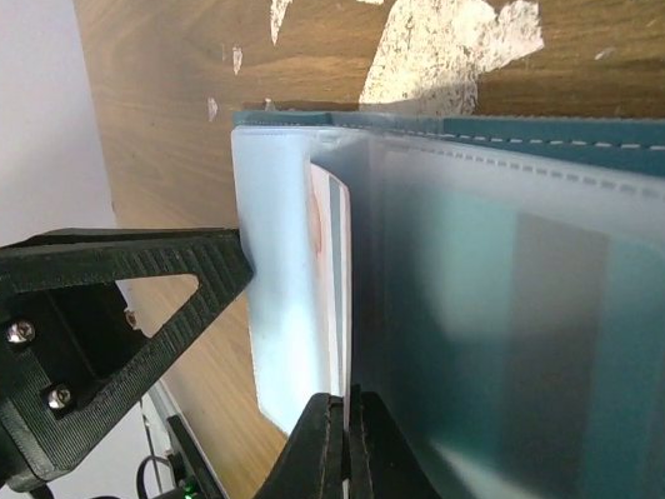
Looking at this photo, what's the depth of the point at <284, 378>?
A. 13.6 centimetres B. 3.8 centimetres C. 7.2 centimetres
A
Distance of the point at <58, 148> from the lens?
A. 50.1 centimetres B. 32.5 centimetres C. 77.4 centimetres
A
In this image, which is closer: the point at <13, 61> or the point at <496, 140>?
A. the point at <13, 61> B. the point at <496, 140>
B
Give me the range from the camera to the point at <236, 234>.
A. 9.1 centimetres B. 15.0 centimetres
B
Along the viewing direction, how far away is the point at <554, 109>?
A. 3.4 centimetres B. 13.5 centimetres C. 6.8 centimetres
C
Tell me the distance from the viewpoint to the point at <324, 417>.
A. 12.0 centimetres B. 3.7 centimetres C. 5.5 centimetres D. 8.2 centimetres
D
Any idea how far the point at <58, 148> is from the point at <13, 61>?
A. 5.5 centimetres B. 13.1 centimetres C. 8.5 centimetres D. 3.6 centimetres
C
